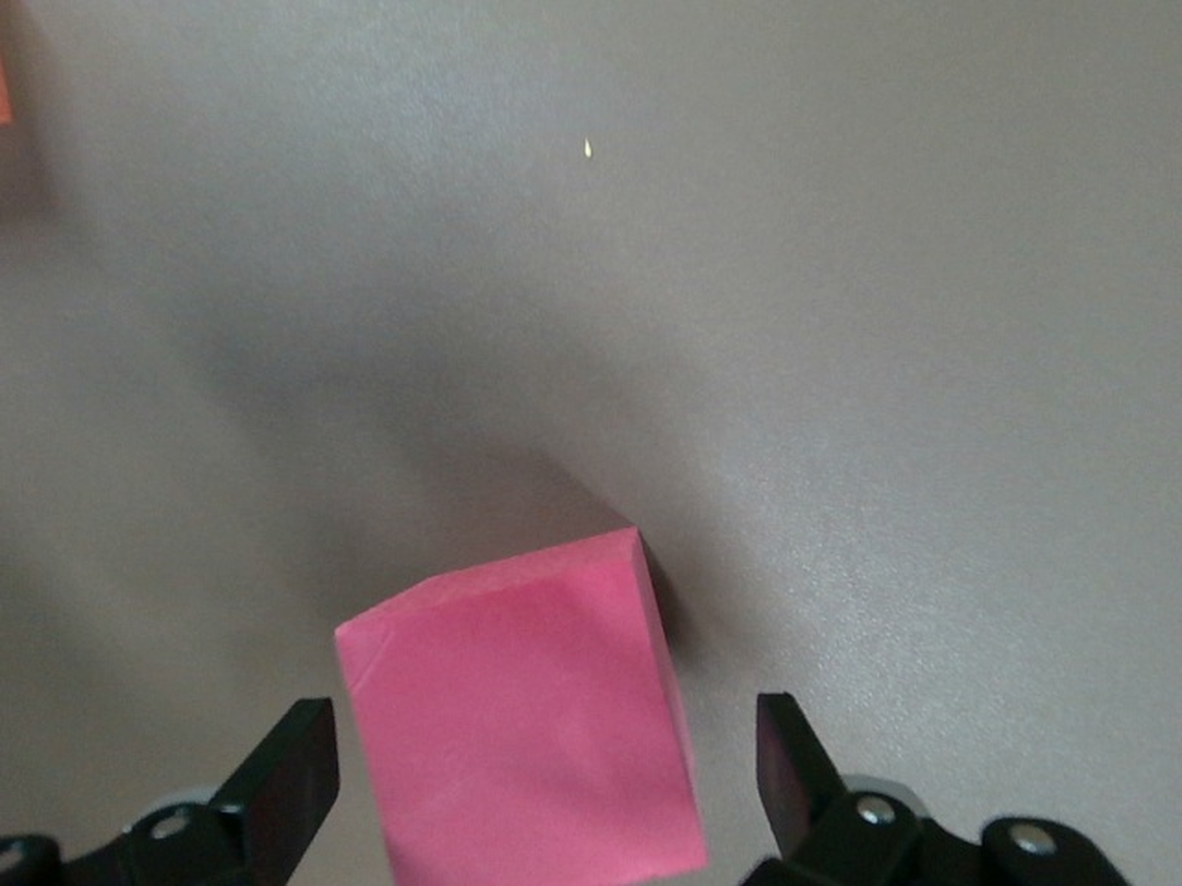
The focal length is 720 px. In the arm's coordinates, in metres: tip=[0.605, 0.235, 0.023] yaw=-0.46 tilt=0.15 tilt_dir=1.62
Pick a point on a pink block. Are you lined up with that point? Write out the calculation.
Pink block: at (519, 711)
Where the gripper would land: (548, 705)
Error right in the image ≈ -0.001 m
Error up in the image ≈ 0.011 m
Image right, in the arm's axes = (cos(yaw), sin(yaw)) = (cos(-0.46), sin(-0.46)) = (0.896, -0.444)
Image up, in the arm's axes = (-sin(yaw), cos(yaw)) = (0.444, 0.896)
Move = error right × image right + error up × image up = -0.001 × (0.896, -0.444) + 0.011 × (0.444, 0.896) = (0.004, 0.010) m
Target = tip + move = (0.605, 0.235) + (0.004, 0.010) = (0.609, 0.245) m
Distance to move = √(0.004² + 0.010²) = 0.011 m
Lined up (within 0.02 m)? 0.011 < 0.02, so yes
